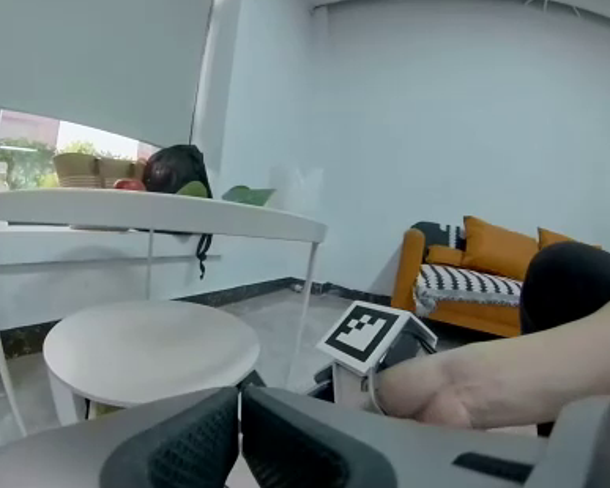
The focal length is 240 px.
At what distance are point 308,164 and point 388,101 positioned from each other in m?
0.84

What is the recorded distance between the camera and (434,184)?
1.76m

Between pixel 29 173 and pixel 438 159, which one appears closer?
pixel 29 173

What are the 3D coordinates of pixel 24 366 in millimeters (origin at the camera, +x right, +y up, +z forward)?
(-753, -333, 316)

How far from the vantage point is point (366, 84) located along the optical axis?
190.2 centimetres

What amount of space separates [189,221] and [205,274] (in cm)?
101.1

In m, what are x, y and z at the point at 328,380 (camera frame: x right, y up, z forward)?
(0.025, -0.115, 0.189)

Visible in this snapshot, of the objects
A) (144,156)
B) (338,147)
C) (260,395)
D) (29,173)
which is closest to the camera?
(260,395)

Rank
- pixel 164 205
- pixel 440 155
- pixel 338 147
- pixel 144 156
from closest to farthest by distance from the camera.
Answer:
pixel 164 205 → pixel 144 156 → pixel 440 155 → pixel 338 147

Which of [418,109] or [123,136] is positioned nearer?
[123,136]

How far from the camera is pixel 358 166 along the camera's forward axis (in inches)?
75.90

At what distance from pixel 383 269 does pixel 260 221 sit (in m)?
1.79

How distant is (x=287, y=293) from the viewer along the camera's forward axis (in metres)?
1.80

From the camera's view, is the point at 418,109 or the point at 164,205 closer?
the point at 164,205

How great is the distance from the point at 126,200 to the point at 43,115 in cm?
93.2

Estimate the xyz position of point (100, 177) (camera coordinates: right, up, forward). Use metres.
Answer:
(-0.653, 0.246, 0.595)

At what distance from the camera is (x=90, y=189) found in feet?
0.41

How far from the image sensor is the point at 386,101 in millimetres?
1855

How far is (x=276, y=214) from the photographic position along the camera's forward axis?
0.727 feet

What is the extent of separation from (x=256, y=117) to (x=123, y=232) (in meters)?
1.02

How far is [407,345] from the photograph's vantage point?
0.19 meters

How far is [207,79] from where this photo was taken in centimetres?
114.3

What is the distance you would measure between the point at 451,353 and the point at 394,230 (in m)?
1.78
